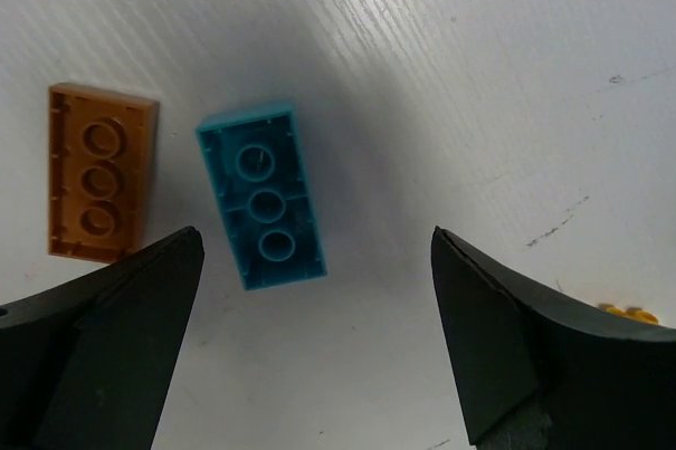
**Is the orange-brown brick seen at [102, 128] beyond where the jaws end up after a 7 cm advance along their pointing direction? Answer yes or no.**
no

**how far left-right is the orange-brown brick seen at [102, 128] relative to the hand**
2.9 in left, approximately.

